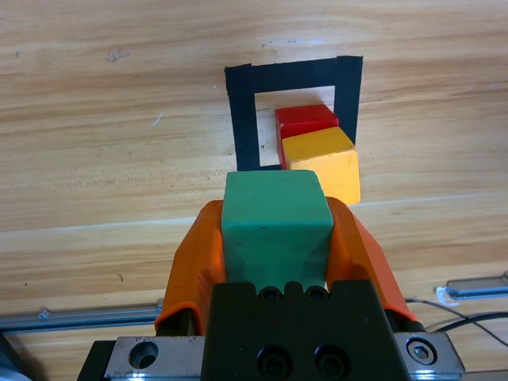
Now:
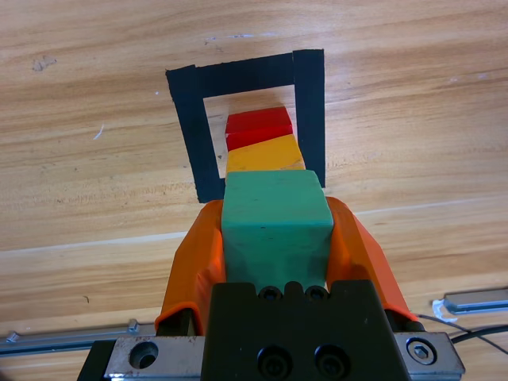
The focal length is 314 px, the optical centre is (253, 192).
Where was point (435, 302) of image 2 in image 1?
[438, 288]
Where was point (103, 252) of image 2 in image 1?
[143, 232]
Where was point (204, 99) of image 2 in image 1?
[255, 94]
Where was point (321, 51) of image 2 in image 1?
[361, 57]
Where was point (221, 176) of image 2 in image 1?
[261, 164]
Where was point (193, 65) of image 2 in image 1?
[249, 64]
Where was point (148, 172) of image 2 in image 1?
[196, 158]
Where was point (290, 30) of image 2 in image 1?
[336, 39]
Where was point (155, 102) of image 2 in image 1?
[212, 95]
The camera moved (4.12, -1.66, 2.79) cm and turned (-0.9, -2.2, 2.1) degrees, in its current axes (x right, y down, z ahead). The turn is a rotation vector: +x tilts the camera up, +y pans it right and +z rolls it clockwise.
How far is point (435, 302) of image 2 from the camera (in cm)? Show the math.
Match in image 1: (438, 288)
Lens distortion: small
Without the rotation = (438, 288) rotated by (0.9, 2.2, -2.1) degrees = (457, 278)
Parallax in y = 278 − 302 = -24 px
Pixels from centre = 278 − 192 = 86 px
Depth = (focal length × move down − pixels from centre × move ahead) ÷ parallax = (314 × (-1.66) − 86 × 2.79) ÷ (-24) = (-521.24 − 239.94) ÷ (-24) = -761.18 ÷ (-24) = 31.7 cm
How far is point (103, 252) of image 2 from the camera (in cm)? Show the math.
Match in image 1: (143, 232)
Lens distortion: small
Without the rotation = (143, 232) rotated by (0.9, 2.2, -2.1) degrees = (158, 230)
Parallax in x = 158 − 103 = 55 px
Pixels from centre = 158 − 253 = -95 px
Depth = (focal length × move right − pixels from centre × move ahead) ÷ parallax = (314 × 4.12 − (-95) × 2.79) ÷ 55 = (1293.68 − (-265.05)) ÷ 55 = 1558.73 ÷ 55 = 28.3 cm
